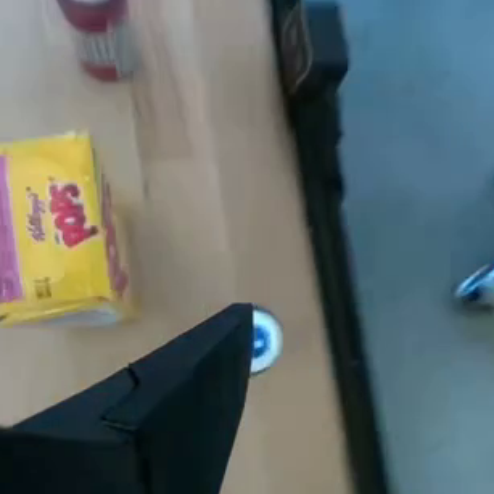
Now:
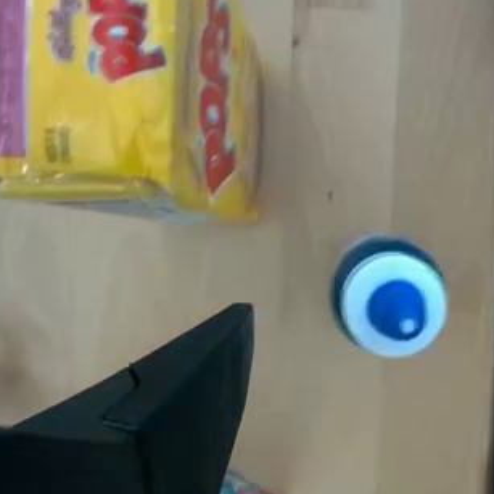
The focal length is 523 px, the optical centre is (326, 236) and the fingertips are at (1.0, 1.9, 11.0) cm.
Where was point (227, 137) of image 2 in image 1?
[120, 262]
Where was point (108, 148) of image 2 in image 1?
[73, 284]
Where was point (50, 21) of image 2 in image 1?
[28, 221]
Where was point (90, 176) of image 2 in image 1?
[64, 302]
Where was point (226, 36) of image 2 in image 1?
[109, 199]
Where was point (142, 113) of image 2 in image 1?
[91, 262]
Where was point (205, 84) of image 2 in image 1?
[106, 233]
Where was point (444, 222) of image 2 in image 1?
[274, 288]
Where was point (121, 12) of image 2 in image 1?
[69, 209]
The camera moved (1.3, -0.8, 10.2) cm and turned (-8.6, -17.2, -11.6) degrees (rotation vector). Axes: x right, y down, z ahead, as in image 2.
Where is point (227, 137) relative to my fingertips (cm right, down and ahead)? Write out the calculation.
In image 1: (120, 262)
Lens distortion: small
Without the rotation = (120, 262) rotated by (8.6, 17.2, 11.6) degrees = (292, 160)
Disparity in x = 292 - 227 = 65 px
Pixels from centre = 292 - 326 = -34 px
Depth = (focal length * move right - pixels from centre * move ahead) / disparity = (523 * 1.3 - (-34) * 10.2) / 65 = (679.9 - (-346.8)) / 65 = 1026.7 / 65 = 15.8 cm
Right of the camera = (x - centre x) * depth / focal length = (227 - 326) * 15.8 / 523 = -3.0 cm
Down from the camera = (y - centre y) * depth / focal length = (137 - 236) * 15.8 / 523 = -3.0 cm
Offset = (right, down, depth) - fingertips = (-3.0, -3.0, 15.8) - (1.0, 1.9, 11.0) = (-4.0, -4.9, 4.8) cm
Would the fingertips close on that exact spot? no
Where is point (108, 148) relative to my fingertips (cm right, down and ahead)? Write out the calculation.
In image 1: (73, 284)
Lens distortion: small
Without the rotation = (73, 284) rotated by (8.6, 17.2, 11.6) degrees = (249, 172)
Disparity in x = 249 - 108 = 141 px
Pixels from centre = 249 - 326 = -77 px
Depth = (focal length * move right - pixels from centre * move ahead) / disparity = (523 * 1.3 - (-77) * 10.2) / 141 = (679.9 - (-785.4)) / 141 = 1465.3 / 141 = 10.4 cm
Right of the camera = (x - centre x) * depth / focal length = (108 - 326) * 10.4 / 523 = -4.3 cm
Down from the camera = (y - centre y) * depth / focal length = (148 - 236) * 10.4 / 523 = -1.7 cm
Offset = (right, down, depth) - fingertips = (-4.3, -1.7, 10.4) - (1.0, 1.9, 11.0) = (-5.3, -3.6, -0.6) cm
Would the fingertips close on that exact spot? no
